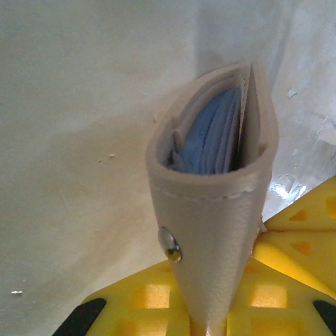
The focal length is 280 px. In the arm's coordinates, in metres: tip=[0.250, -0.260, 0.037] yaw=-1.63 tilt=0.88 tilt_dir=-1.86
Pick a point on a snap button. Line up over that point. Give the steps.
Snap button: at (170, 245)
Where the gripper would land: (161, 235)
Offset right in the picture ≈ -0.024 m (measured in the arm's xy plane; from this camera angle, the point appears right of the landing spot)
Offset up in the picture ≈ 0.044 m (measured in the arm's xy plane; from this camera angle, the point appears below the landing spot)
Picture right, in the arm's axes = (cos(yaw), sin(yaw)) = (cos(-1.63), sin(-1.63)) = (-0.059, -0.998)
Picture up, in the arm's axes = (-sin(yaw), cos(yaw)) = (0.998, -0.059)
Move = offset right × picture right + offset up × picture up = -0.024 × (-0.059, -0.998) + 0.044 × (0.998, -0.059) = (0.045, 0.021) m
Target = tip + move = (0.250, -0.260) + (0.045, 0.021) = (0.295, -0.239) m
Length of the move = √(0.045² + 0.021²) = 0.050 m
Lined up already (within 0.02 m)? 0.050 ≥ 0.02, so no
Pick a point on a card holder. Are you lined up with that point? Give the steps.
Card holder: at (214, 210)
Where the gripper would land: (161, 235)
Offset right in the picture ≈ -0.019 m (measured in the arm's xy plane; from this camera angle, the point appears right of the landing spot)
Offset up in the picture ≈ 0.053 m
Picture right, in the arm's axes = (cos(yaw), sin(yaw)) = (cos(-1.63), sin(-1.63)) = (-0.059, -0.998)
Picture up, in the arm's axes = (-sin(yaw), cos(yaw)) = (0.998, -0.059)
Move = offset right × picture right + offset up × picture up = -0.019 × (-0.059, -0.998) + 0.053 × (0.998, -0.059) = (0.054, 0.016) m
Target = tip + move = (0.250, -0.260) + (0.054, 0.016) = (0.304, -0.244) m
Length of the move = √(0.054² + 0.016²) = 0.056 m
Lined up (within 0.02 m)? 0.056 ≥ 0.02, so no
